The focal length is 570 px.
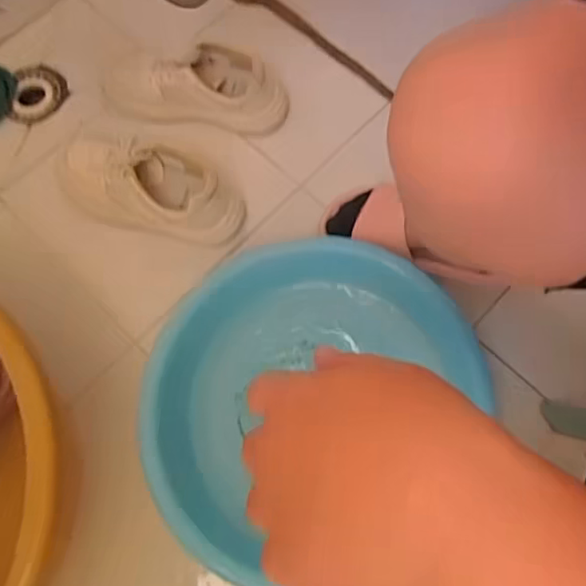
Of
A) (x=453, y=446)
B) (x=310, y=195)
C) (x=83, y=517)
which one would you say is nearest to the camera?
(x=453, y=446)

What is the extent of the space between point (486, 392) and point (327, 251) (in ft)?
0.84

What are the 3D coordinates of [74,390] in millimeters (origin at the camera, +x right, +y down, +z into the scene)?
(-264, 117, 723)

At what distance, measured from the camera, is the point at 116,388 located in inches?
28.85

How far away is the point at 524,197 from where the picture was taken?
0.27 m

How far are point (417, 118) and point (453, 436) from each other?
0.17 metres

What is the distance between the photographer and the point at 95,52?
35.38 inches

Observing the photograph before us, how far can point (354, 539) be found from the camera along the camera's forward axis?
0.622 feet

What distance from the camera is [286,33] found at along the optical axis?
82.7 centimetres

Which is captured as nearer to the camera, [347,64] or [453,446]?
[453,446]

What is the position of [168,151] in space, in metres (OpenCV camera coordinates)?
(-0.155, -0.179, 0.715)

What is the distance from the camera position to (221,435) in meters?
0.69

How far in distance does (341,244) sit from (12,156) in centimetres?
50.2

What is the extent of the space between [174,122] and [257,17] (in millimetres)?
210

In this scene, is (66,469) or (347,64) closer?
(66,469)

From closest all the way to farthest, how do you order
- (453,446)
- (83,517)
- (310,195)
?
1. (453,446)
2. (83,517)
3. (310,195)

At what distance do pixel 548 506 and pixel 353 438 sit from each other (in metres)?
0.07

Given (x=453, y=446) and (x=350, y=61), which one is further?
(x=350, y=61)

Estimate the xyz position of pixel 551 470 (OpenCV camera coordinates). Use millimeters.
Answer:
(82, 56, 177)

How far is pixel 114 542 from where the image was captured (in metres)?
0.68

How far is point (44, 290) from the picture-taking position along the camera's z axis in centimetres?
76.2

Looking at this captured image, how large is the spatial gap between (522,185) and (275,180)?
53.1cm

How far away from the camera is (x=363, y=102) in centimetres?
78.7
